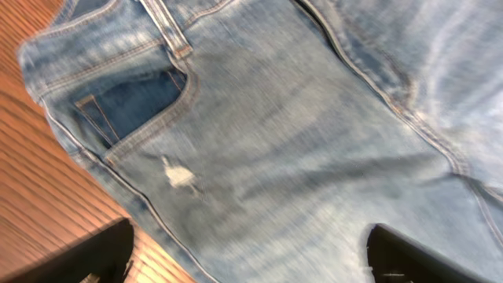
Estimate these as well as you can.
With respect to the fingers, the jeans located at (278, 123) are located on the right.
Ignoring sideways offset, the jeans located at (278, 123) are ahead of the fingertips along the gripper's pointing direction by 12.3 cm.
